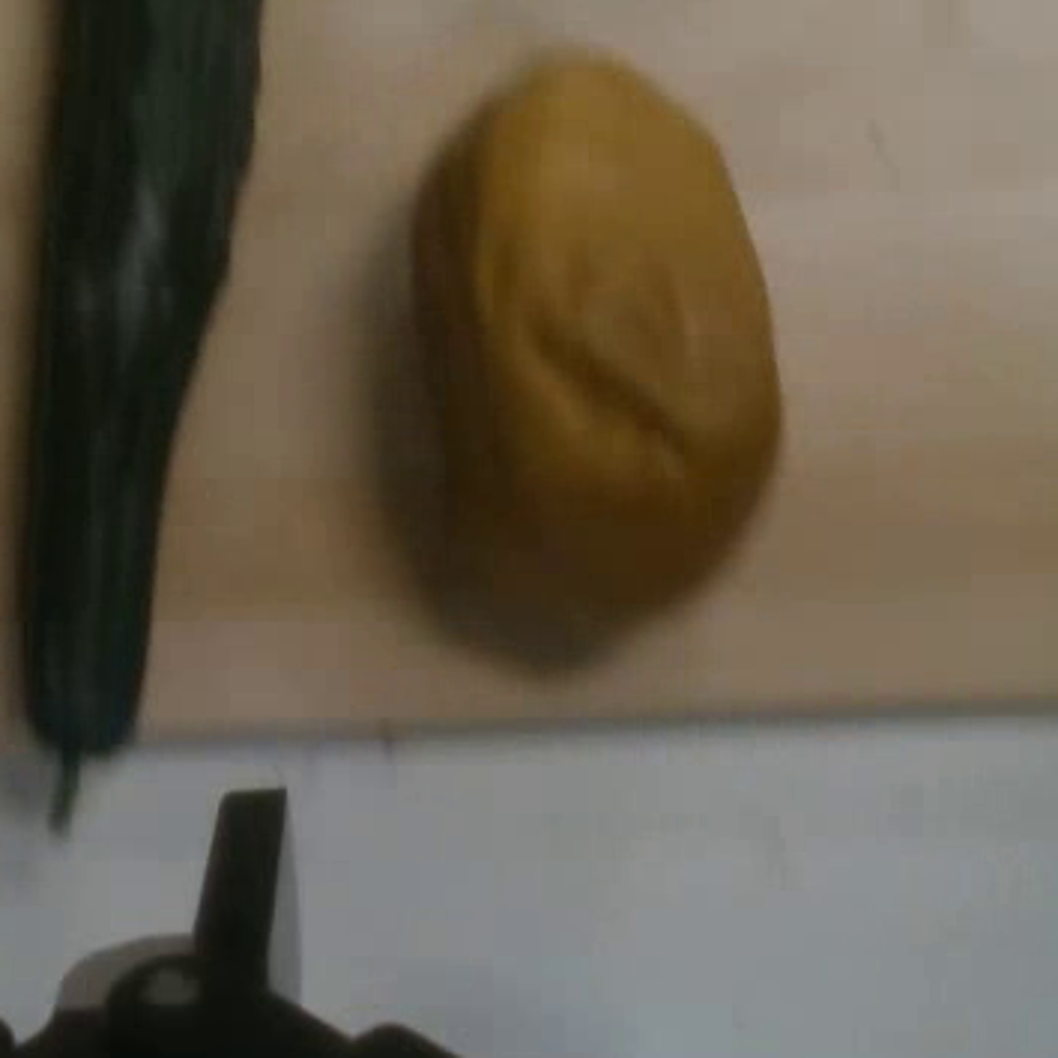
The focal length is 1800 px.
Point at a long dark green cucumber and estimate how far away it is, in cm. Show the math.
Position in the image: (132, 261)
Endpoints: (30, 310), (206, 321)
Apparent size = sqrt((206 - 30)^2 + (321 - 310)^2) = 176 px
True size: about 3.1 cm
Distance from the camera = focal length * true size / apparent size = 1800 * 3.1 / 176 = 31.7 cm
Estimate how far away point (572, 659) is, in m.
0.323
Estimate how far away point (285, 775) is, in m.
0.322
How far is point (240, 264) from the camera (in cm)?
33.3
